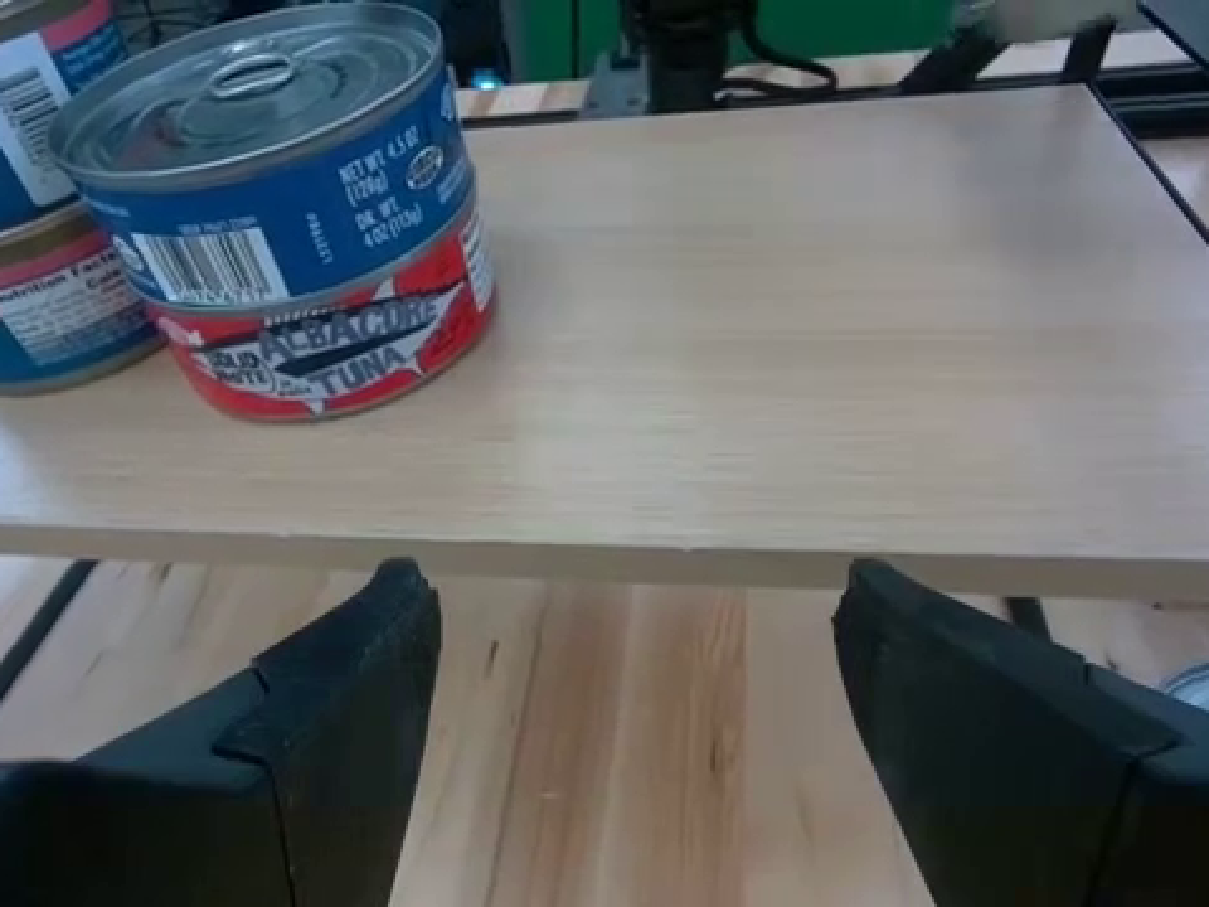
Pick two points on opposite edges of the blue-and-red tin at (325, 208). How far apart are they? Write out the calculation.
Physical span ≈ 7.4 cm
Edge pixels: (125, 257), (473, 173)
Apparent span = √((473 − 125)² + (257 − 173)²) = 358 px
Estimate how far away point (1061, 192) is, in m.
0.222
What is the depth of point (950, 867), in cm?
8.0
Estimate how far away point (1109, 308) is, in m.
0.182
